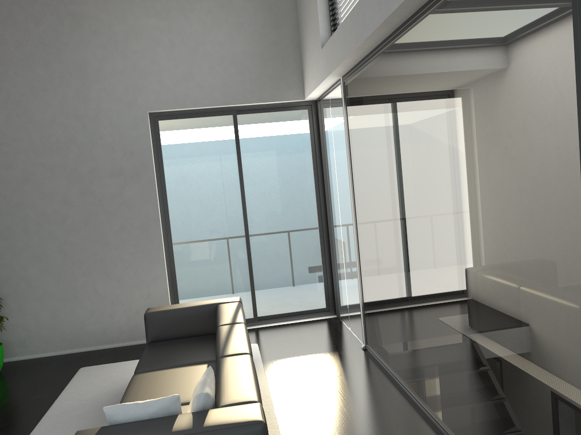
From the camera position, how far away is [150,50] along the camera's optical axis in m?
5.82

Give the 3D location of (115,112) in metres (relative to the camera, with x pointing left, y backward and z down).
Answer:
(2.00, -5.81, -1.21)

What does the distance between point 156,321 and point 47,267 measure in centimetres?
193

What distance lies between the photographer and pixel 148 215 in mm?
5936

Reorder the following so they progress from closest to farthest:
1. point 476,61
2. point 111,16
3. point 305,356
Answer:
point 476,61 → point 305,356 → point 111,16

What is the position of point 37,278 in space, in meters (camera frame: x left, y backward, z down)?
(2.90, -5.81, 0.70)

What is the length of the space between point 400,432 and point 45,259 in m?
4.38

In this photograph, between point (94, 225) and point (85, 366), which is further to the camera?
point (94, 225)

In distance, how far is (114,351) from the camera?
5.78 meters

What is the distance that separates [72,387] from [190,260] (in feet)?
6.32

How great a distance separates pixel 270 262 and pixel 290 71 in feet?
7.64

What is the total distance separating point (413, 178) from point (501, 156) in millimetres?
1074

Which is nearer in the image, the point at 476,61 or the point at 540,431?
the point at 540,431

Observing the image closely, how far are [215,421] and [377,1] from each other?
2.67 meters

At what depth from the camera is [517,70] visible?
6.97 ft

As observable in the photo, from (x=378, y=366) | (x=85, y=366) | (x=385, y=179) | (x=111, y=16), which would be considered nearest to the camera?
(x=385, y=179)

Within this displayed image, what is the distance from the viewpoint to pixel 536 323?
2.19 meters

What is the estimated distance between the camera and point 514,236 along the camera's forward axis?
7.48 feet

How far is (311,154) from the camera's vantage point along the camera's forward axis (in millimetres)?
6291

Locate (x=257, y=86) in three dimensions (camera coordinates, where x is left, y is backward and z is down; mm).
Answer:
(390, -6020, -1557)

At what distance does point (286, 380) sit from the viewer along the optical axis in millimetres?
4484

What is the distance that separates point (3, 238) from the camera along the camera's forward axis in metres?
5.73
